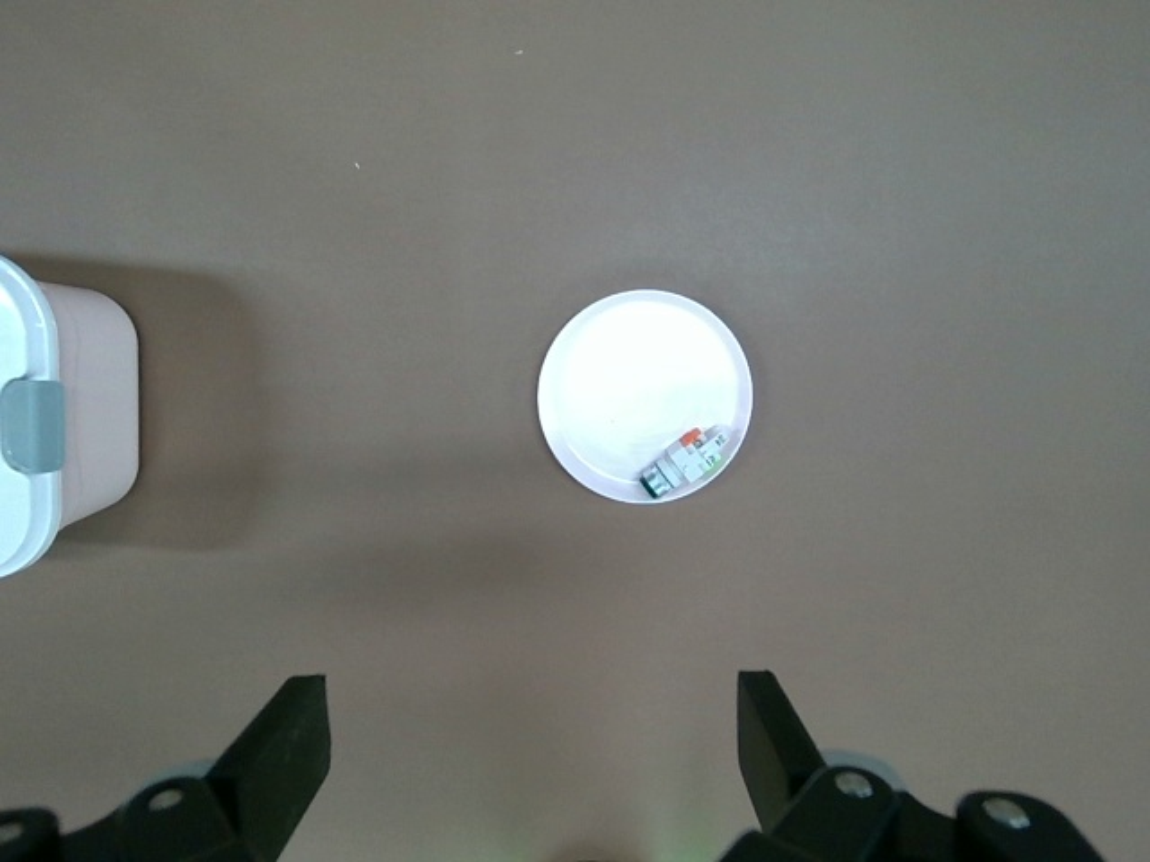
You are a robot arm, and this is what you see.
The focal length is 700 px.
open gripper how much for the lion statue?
This photo doesn't show any lion statue.

